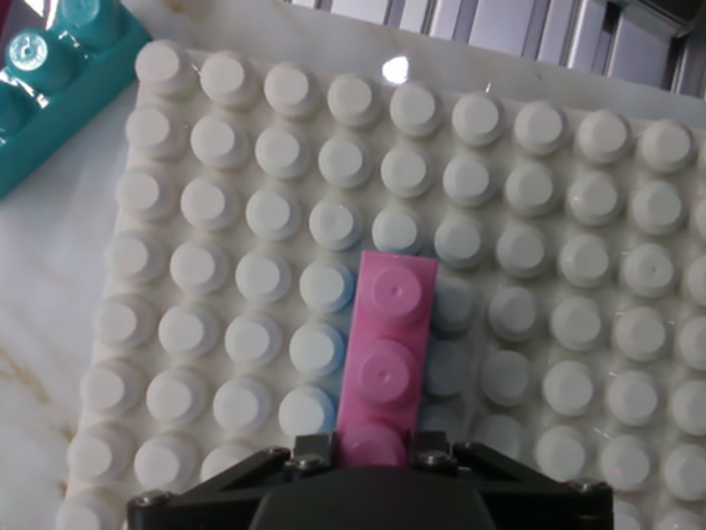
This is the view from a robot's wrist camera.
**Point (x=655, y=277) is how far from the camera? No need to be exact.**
32 centimeters

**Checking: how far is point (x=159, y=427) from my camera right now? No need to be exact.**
33 centimeters

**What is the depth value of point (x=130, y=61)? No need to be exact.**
36 centimeters

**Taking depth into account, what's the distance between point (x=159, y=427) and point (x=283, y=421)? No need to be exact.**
6 centimeters

